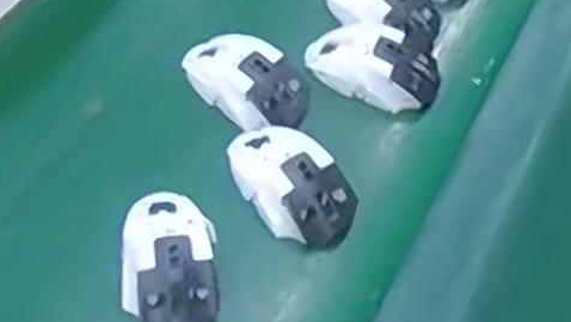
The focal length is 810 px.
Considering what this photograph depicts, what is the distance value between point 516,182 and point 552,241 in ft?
0.198

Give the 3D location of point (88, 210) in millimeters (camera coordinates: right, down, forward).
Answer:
(-147, 37, 597)

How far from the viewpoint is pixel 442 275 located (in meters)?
0.590

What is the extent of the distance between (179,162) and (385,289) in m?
0.188

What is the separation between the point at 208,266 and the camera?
22.16 inches

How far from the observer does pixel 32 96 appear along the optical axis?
0.668m

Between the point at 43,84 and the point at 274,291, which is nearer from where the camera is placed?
the point at 274,291

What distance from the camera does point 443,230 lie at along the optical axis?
2.020ft

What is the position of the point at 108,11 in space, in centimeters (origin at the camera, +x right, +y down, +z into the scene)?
(-16.8, -14.1, 75.7)

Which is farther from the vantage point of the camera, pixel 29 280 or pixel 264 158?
pixel 264 158

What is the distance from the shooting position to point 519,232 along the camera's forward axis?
614mm

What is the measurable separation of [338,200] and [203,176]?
107 mm

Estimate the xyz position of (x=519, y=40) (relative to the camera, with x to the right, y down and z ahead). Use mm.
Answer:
(215, -111, 750)

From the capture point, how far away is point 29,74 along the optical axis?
68.4cm

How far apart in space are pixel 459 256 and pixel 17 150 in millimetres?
348

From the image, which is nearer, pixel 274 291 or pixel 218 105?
pixel 274 291

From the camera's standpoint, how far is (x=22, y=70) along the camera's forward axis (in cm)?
68.8

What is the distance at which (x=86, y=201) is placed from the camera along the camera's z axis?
0.602m

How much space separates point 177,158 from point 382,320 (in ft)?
0.672

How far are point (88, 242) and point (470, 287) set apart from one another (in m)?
0.276

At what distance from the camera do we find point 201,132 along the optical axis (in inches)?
26.16
